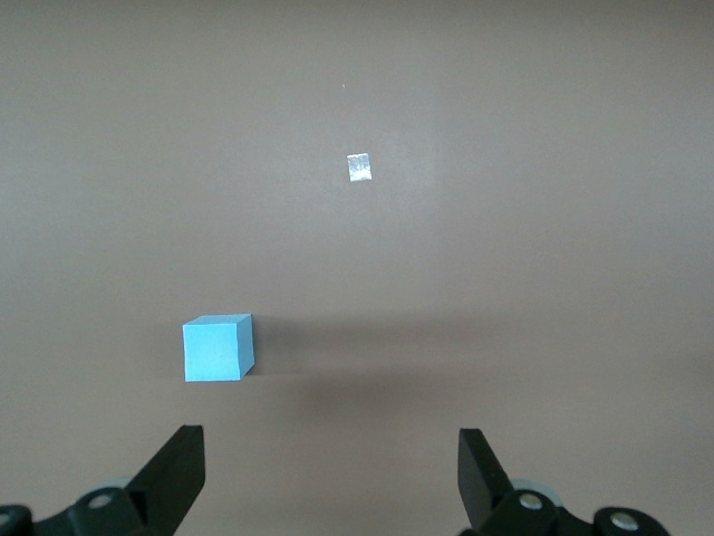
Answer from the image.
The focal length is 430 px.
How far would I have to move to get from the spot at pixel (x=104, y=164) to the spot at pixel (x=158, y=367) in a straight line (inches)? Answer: around 9.6 in
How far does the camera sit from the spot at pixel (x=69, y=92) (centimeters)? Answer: around 48.1 cm
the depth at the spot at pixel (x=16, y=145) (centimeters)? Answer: around 48.8 cm
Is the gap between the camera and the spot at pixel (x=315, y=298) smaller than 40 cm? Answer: no
